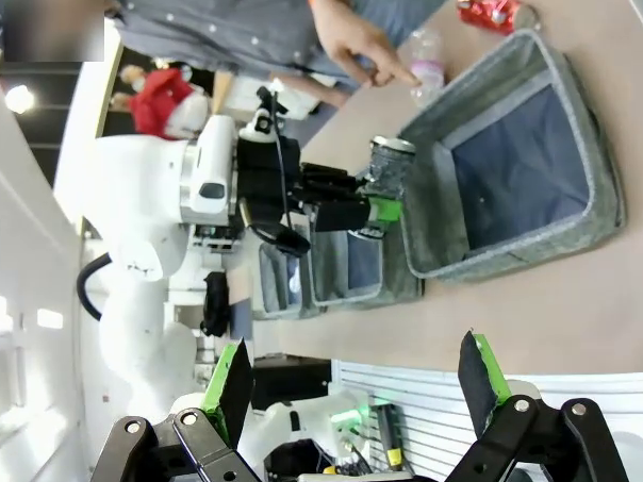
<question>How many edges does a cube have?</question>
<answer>Twelve edges</answer>
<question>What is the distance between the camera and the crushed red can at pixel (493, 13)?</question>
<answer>0.419 m</answer>
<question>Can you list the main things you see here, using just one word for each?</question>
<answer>Robot, bins, bottle, can, table, person, gripper</answer>
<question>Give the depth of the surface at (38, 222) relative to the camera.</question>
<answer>3.383 m</answer>
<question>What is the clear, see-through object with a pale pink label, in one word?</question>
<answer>Bottle</answer>
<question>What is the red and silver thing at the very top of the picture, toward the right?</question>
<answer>A drink can</answer>
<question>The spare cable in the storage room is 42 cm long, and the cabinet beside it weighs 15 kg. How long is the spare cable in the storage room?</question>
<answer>42 cm</answer>
